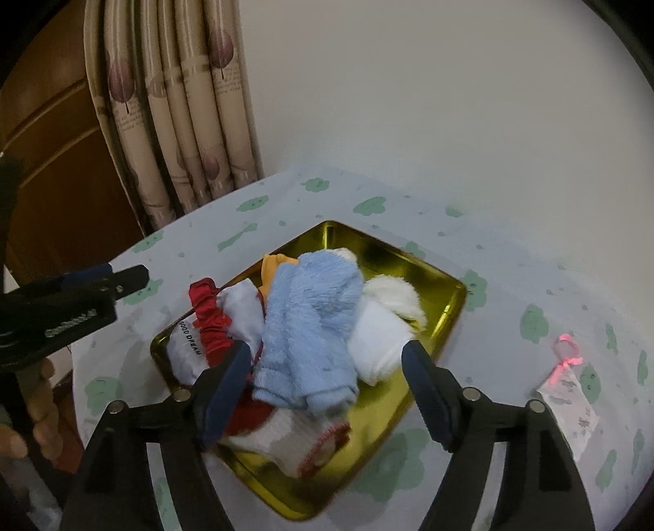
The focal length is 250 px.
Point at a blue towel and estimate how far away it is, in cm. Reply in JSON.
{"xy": [305, 367], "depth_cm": 13.4}
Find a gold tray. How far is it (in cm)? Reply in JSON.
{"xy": [382, 404], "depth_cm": 17.9}
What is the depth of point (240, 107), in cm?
56.9
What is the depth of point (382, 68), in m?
0.291
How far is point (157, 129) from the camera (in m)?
0.455
